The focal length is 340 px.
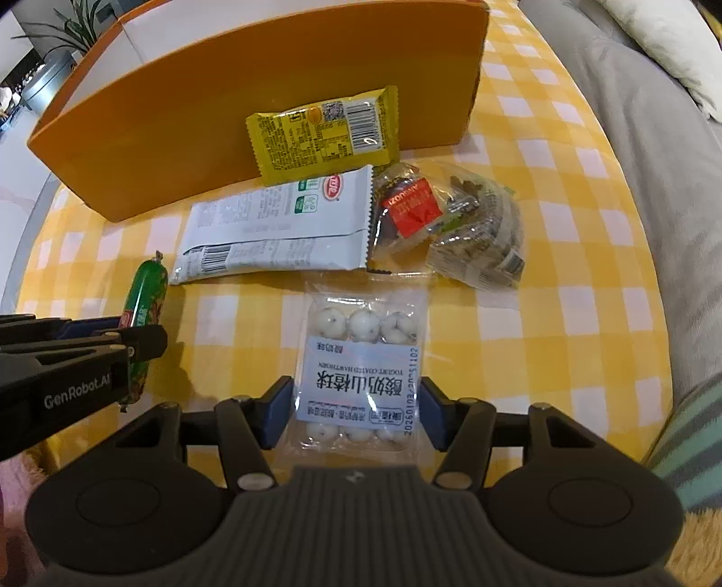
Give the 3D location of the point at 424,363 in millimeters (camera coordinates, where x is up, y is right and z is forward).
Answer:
(-31, 36, 177)

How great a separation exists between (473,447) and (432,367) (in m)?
0.11

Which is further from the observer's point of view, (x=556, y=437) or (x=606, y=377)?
(x=606, y=377)

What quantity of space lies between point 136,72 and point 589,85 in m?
0.63

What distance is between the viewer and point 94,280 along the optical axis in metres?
0.21

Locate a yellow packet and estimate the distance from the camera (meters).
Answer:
(325,133), 0.178 meters

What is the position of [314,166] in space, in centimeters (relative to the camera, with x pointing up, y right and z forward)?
(8.3, -2.5, 19.1)

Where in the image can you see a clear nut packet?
(451, 221)

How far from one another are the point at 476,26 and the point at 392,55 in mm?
52

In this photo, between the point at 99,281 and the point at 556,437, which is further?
the point at 99,281

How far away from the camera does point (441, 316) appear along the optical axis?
7.23 inches

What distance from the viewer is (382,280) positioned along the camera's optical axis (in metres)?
0.18

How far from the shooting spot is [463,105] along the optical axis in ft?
0.61

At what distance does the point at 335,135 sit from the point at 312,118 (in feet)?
0.06

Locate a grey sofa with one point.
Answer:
(632, 158)

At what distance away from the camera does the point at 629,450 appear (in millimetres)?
148

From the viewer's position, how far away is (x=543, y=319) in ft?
0.59

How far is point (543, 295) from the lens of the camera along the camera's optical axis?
0.18 metres

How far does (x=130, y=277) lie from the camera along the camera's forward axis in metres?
0.21

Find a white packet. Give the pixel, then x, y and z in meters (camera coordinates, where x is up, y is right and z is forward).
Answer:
[280, 226], at (0.044, -0.043, 0.184)

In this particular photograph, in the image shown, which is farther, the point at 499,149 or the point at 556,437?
the point at 499,149
